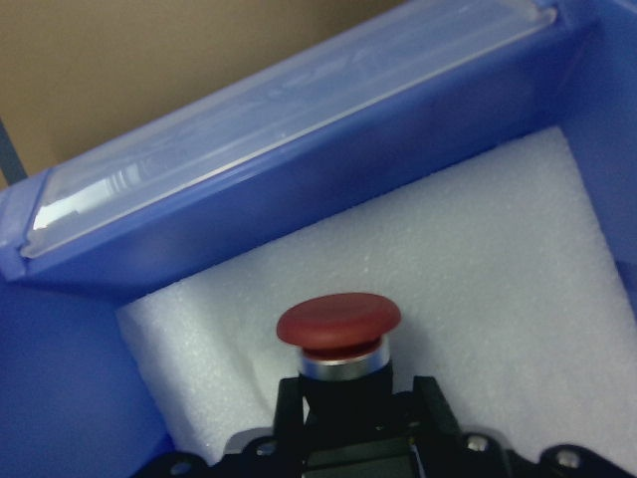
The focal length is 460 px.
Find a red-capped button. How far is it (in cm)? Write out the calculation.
Position in the image: (334, 323)
Opposite edges: (276, 330), (399, 315)
Span in the image = √((399 - 276)² + (330 - 315)²) = 124 px
Actual span ≈ 3.7 cm
Distance = focal length × actual span / span in the image = 460 × 3.7 / 124 = 13.7 cm
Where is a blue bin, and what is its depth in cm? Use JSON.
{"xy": [436, 82], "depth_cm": 12.2}
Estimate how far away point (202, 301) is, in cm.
16.8
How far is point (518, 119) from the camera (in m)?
0.15
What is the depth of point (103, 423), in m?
0.15
